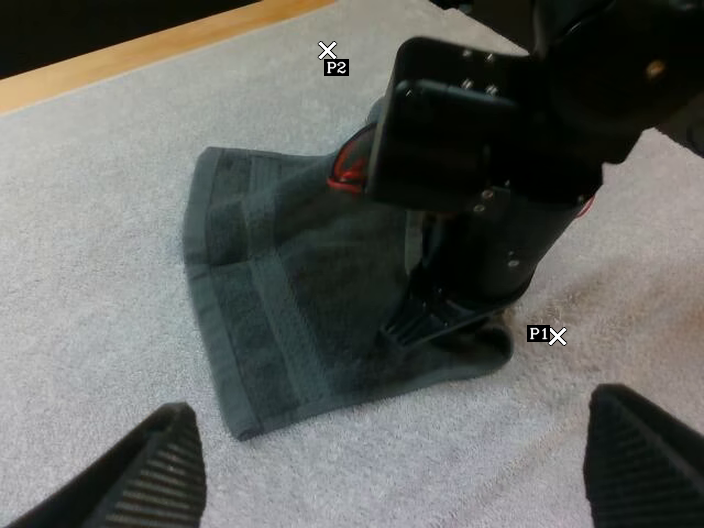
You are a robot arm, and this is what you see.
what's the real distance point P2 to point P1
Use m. 0.38
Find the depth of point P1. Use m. 0.48
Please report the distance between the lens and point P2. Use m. 0.68
